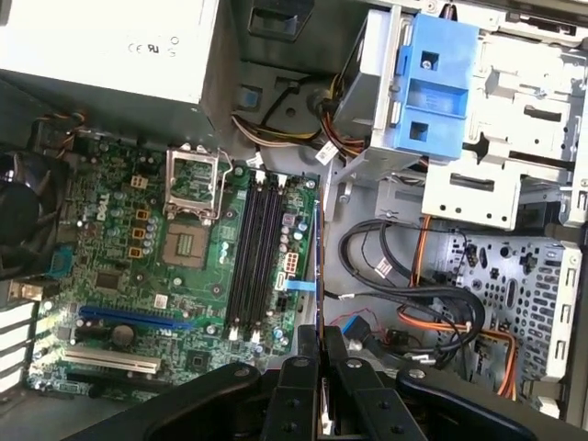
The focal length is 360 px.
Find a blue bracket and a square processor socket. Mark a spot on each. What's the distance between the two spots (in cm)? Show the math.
Blue bracket: pixel (434, 66), depth: about 21.6 cm
Square processor socket: pixel (186, 241), depth: about 35.3 cm
Difference in the image plane: about 21.8 cm
Depth difference = 35.3 - 21.6 = 13.7 cm
Distance = sqrt(difference in the image plane^2 + depth difference^2) = sqrt(21.8^2 + 13.7^2) = 25.7 cm
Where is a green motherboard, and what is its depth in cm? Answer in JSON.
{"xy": [150, 288], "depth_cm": 35.0}
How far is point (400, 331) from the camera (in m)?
0.348
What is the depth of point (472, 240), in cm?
34.3
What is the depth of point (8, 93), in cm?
24.3
